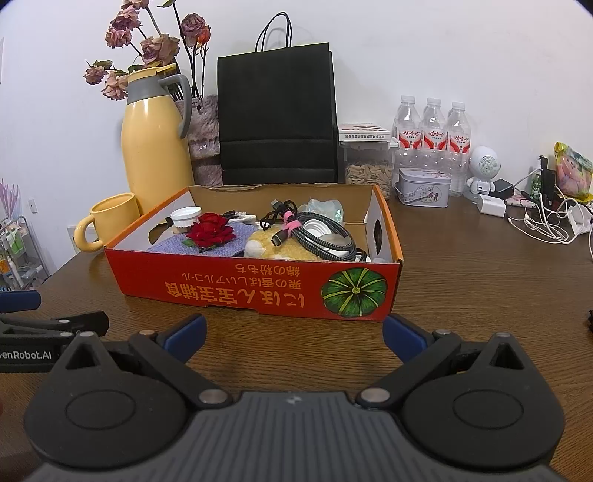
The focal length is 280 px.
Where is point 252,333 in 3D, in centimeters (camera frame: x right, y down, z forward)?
(-4.3, 8.4, 25.9)

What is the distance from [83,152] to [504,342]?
121.1 cm

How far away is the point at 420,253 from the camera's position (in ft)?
1.212

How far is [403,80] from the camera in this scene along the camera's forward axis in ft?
1.719

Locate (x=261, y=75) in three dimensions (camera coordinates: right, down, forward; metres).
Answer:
(-0.073, -0.360, 0.494)

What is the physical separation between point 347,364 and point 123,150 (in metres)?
0.532

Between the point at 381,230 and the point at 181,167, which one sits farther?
the point at 181,167

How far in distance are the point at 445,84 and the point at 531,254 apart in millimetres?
429

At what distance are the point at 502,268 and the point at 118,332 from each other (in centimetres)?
50.8

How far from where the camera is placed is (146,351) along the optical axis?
0.073 metres

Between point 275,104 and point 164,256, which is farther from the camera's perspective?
point 275,104

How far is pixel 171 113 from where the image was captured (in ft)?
1.465

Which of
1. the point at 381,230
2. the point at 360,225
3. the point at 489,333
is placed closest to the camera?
the point at 489,333

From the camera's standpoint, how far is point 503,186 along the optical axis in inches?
21.24

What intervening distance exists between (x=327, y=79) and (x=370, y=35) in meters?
0.202

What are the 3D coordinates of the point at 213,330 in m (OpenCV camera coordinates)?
(-0.083, 0.084, 0.262)

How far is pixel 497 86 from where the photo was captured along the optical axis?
0.459m

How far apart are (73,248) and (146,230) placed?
115.6 cm

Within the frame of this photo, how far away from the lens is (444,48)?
45.4 centimetres

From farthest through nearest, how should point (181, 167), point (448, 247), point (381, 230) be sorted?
1. point (181, 167)
2. point (448, 247)
3. point (381, 230)

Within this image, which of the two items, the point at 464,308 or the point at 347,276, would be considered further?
the point at 464,308

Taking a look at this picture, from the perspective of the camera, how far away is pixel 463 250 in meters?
0.369

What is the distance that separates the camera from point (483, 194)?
0.555 m
